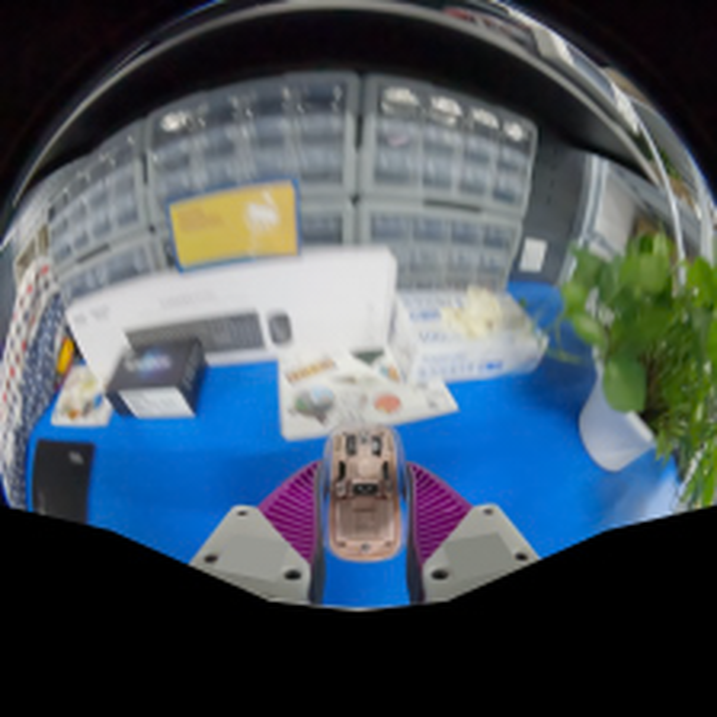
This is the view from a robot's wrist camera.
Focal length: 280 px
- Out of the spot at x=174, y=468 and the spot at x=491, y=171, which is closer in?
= spot at x=174, y=468
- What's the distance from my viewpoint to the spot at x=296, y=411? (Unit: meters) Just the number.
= 0.320
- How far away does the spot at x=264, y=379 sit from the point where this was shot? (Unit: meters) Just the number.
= 0.358
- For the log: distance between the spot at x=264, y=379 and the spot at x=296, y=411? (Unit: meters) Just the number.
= 0.073
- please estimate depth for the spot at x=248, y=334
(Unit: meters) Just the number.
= 0.351
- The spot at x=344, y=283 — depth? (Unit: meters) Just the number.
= 0.331
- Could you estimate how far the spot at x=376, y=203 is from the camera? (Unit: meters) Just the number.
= 0.330
